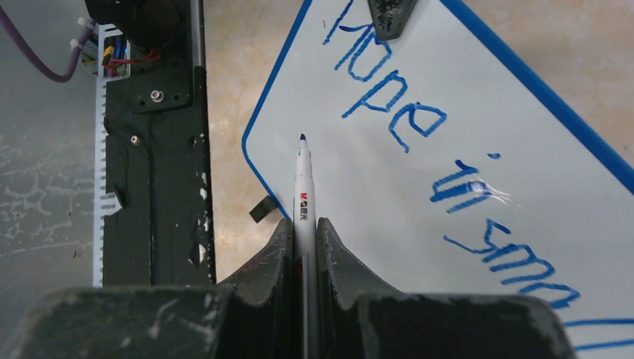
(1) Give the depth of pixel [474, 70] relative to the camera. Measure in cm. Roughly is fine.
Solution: 15 cm.
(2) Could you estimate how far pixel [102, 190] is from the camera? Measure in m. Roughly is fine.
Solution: 0.35 m.
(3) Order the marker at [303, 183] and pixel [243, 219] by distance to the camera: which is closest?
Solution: The marker at [303, 183].
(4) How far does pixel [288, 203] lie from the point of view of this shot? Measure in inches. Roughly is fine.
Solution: 11 in.
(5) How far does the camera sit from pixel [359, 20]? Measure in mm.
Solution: 182 mm.
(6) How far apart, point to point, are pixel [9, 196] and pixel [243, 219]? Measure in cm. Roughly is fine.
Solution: 27 cm.
